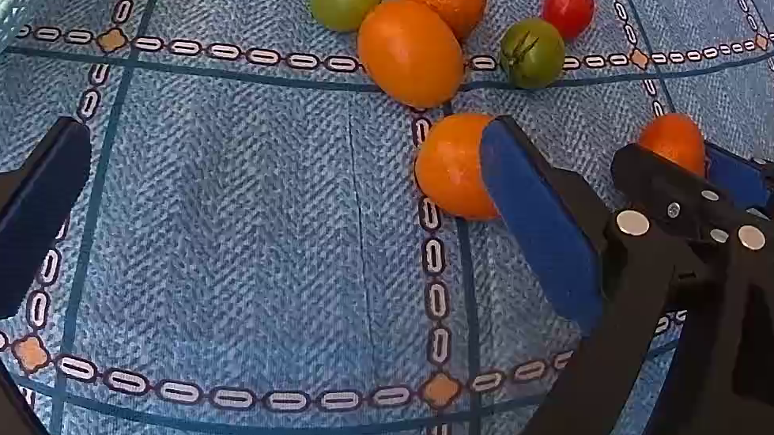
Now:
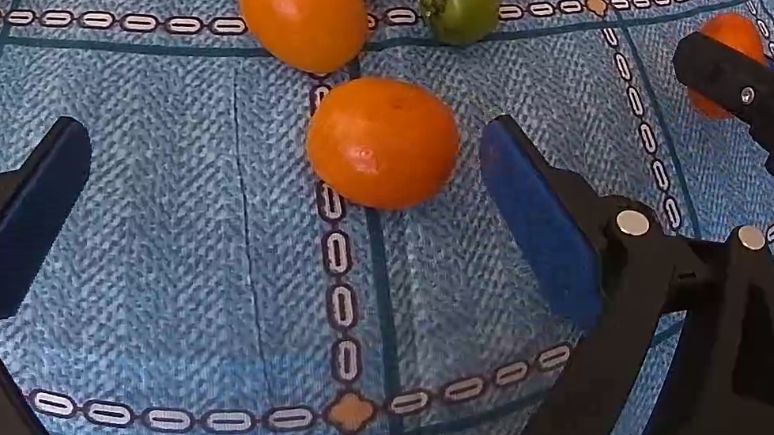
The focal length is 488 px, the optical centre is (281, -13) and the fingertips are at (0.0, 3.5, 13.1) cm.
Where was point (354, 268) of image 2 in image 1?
[447, 269]
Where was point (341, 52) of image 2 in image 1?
[442, 92]
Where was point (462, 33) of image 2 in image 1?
[535, 80]
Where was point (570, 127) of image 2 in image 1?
[616, 161]
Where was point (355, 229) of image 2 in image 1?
[448, 237]
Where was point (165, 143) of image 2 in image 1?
[291, 162]
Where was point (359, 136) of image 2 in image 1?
[460, 161]
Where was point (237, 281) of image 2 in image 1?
[352, 280]
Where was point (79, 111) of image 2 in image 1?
[213, 132]
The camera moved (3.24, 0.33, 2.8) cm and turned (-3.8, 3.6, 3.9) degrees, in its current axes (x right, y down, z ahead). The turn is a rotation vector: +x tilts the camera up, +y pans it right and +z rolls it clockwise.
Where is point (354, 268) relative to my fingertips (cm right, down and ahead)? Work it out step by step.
In image 1: (447, 269)
Lens distortion: too large to triangulate
Estimated depth ≈ 11.9 cm
Right of the camera ≈ 2.0 cm
Down from the camera ≈ 7.9 cm
Offset = (right, down, depth) - fingertips = (2.0, 7.9, 11.9) - (0.0, 3.5, 13.1) = (2.0, 4.4, -1.2) cm
Between the fingers? no
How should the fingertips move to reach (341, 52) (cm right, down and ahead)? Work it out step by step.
In image 1: (442, 92)
Lens distortion: too large to triangulate
Estimated depth ≈ 14.8 cm
Right of the camera = (x - centre x) * depth / focal length = (341 - 281) * 14.8 / 488 = 1.8 cm
Down from the camera = (y - centre y) * depth / focal length = (52 - (-13)) * 14.8 / 488 = 2.0 cm
Offset = (right, down, depth) - fingertips = (1.8, 2.0, 14.8) - (0.0, 3.5, 13.1) = (1.8, -1.5, 1.7) cm
Between the fingers? no
